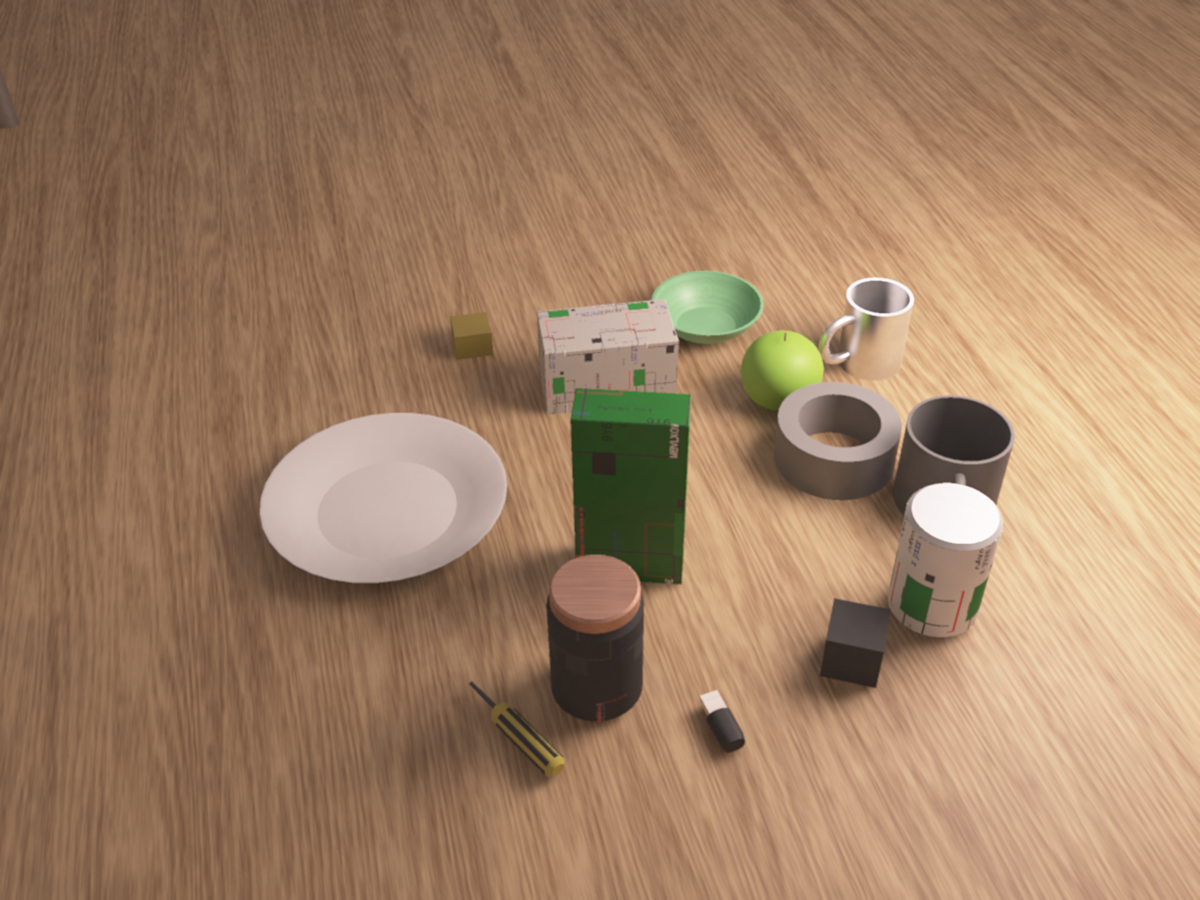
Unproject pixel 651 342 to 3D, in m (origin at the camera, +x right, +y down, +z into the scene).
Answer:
(0.049, -0.103, 1.196)

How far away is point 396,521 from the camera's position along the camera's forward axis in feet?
3.681

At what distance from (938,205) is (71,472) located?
1025 mm

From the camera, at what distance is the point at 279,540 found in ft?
3.546

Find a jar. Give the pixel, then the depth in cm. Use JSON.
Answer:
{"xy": [595, 637], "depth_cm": 89.3}

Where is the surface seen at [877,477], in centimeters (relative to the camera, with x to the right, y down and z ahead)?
(25.2, 2.5, 113.4)

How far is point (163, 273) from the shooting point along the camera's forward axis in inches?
56.38

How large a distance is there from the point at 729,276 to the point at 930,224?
298 mm

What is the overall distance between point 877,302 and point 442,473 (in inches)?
18.84

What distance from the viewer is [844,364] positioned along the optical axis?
127.9cm

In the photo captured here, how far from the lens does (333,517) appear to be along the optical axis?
1127 mm

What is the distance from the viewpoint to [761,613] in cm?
104.1

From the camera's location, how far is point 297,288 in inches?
55.36

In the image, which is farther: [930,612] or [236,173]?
[236,173]

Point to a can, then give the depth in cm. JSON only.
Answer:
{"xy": [944, 559], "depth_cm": 95.6}

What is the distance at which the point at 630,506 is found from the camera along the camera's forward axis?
3.312 feet

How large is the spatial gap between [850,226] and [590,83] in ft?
1.636

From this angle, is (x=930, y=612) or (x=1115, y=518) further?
(x=1115, y=518)

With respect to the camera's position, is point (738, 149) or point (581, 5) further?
point (581, 5)
